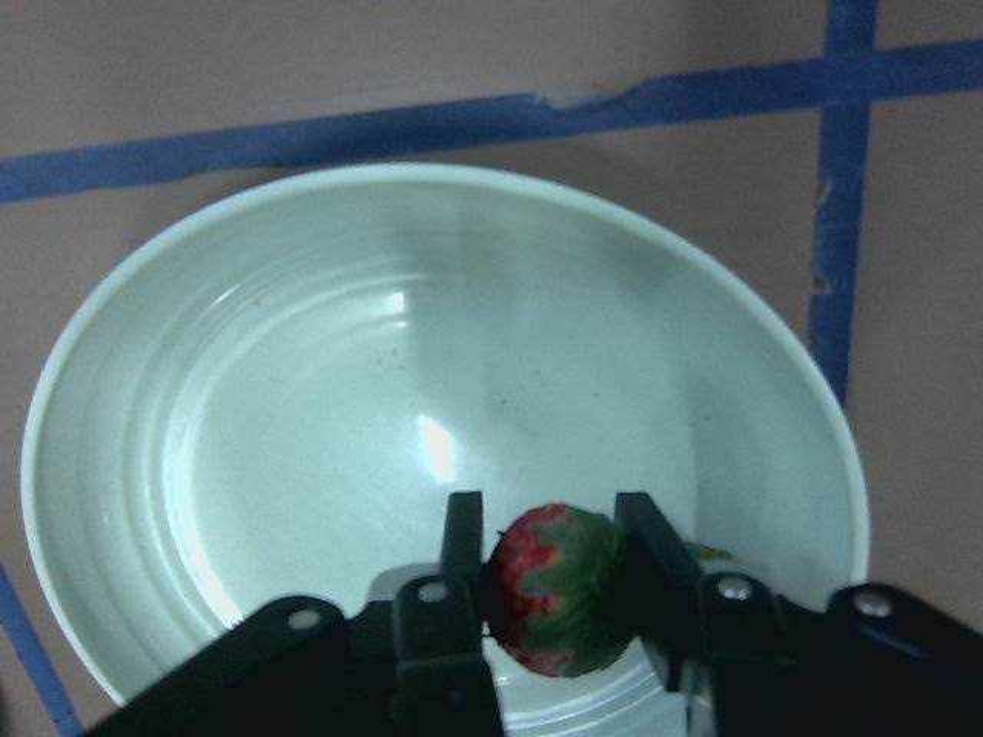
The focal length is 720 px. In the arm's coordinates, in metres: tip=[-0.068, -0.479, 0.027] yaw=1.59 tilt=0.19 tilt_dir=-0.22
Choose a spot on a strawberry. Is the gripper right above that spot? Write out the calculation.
Strawberry: at (555, 568)
Spot straight below the gripper: (555, 540)
Offset right in the image ~ 0.000 m
Offset up in the image ~ 0.015 m (measured parallel to the ground, though from here the point appears below the landing spot)
Image right, in the arm's axes = (cos(yaw), sin(yaw)) = (cos(1.59), sin(1.59)) = (-0.019, 1.000)
Image up, in the arm's axes = (-sin(yaw), cos(yaw)) = (-1.000, -0.019)
Move = offset right * image right + offset up * image up = 0.000 * (-0.019, 1.000) + 0.015 * (-1.000, -0.019) = (-0.015, 0.000) m
New position = tip + move = (-0.068, -0.479) + (-0.015, 0.000) = (-0.083, -0.479) m
Length of the move = sqrt((-0.015)**2 + 0.000**2) = 0.015 m
Lined up (within 0.02 m)? 0.015 < 0.02, so yes
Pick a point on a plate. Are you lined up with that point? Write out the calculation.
Plate: at (346, 346)
Spot straight below the gripper: (555, 540)
Offset right in the image ~ -0.049 m
Offset up in the image ~ 0.037 m
Image right, in the arm's axes = (cos(yaw), sin(yaw)) = (cos(1.59), sin(1.59)) = (-0.019, 1.000)
Image up, in the arm's axes = (-sin(yaw), cos(yaw)) = (-1.000, -0.019)
Move = offset right * image right + offset up * image up = -0.049 * (-0.019, 1.000) + 0.037 * (-1.000, -0.019) = (-0.036, -0.050) m
New position = tip + move = (-0.068, -0.479) + (-0.036, -0.050) = (-0.104, -0.529) m
Length of the move = sqrt((-0.036)**2 + (-0.050)**2) = 0.062 m
Lined up (within 0.02 m)? 0.062 >= 0.02, so no
